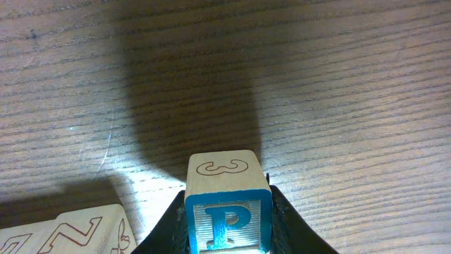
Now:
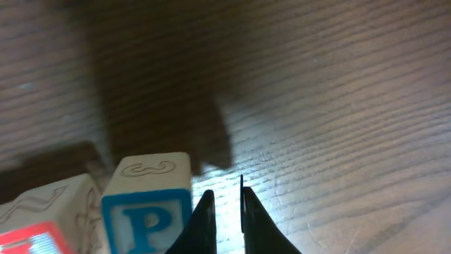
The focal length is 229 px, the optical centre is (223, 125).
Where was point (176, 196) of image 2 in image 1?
moved
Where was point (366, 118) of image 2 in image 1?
[378, 190]
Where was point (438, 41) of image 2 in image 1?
out of view
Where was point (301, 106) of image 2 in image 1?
[320, 173]
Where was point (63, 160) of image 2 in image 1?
[96, 193]
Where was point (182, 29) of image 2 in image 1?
[226, 96]
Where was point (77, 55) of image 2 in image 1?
[125, 106]
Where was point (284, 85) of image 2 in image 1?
[309, 153]
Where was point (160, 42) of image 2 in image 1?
[203, 105]
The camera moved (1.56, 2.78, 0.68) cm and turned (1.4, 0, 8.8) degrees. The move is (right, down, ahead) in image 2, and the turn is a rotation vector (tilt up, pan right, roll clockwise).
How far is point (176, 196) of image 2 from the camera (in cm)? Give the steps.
Same point in image 1: it moved, so can't triangulate
Depth by eye ~ 7.9 cm
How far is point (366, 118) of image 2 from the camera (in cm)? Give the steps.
Same point in image 1: (378, 190)
Lens distortion: small
With the camera's turn undone = (378, 190) rotated by (-1.4, 0, -8.8) degrees = (388, 171)
Disparity in y = 171 - 118 = 53 px
Pixels from centre = 171 - 125 = 46 px
Depth = (focal length * move down - pixels from centre * move ahead) / disparity = (229 * 2.78 - 46 * 0.68) / 53 = (636.62 - 31.28) / 53 = 605.34 / 53 = 11.4 cm
